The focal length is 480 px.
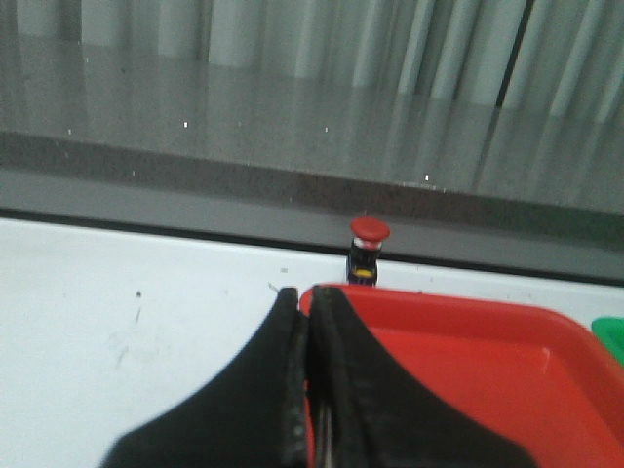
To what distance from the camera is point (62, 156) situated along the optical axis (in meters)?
0.50

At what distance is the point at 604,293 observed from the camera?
0.57 m

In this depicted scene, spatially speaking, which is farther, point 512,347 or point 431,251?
point 431,251

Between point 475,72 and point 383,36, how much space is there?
9.40 inches

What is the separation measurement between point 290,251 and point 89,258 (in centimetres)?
20.9

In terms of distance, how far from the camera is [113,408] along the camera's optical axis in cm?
31.7

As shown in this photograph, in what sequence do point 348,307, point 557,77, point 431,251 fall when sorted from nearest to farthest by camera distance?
point 348,307 < point 431,251 < point 557,77

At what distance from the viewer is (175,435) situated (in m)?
0.06

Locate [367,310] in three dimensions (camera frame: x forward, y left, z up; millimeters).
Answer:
(433, -49, -89)

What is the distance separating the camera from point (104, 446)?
0.955ft

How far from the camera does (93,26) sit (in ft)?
3.50

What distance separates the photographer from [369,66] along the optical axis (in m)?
1.14

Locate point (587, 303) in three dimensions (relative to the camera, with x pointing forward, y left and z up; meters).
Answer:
(0.549, -0.312, -0.104)

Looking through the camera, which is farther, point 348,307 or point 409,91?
point 409,91

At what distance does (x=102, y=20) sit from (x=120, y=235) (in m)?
0.74

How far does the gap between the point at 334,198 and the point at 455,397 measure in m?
0.24

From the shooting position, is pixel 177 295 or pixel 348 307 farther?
pixel 177 295

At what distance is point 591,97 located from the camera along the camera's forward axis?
3.904 ft

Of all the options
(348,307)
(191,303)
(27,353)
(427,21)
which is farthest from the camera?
(427,21)

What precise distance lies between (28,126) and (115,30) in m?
0.67

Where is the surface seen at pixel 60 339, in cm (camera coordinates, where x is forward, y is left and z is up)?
(36.6, 19.1, -9.7)

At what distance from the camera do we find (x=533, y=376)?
1.339 ft
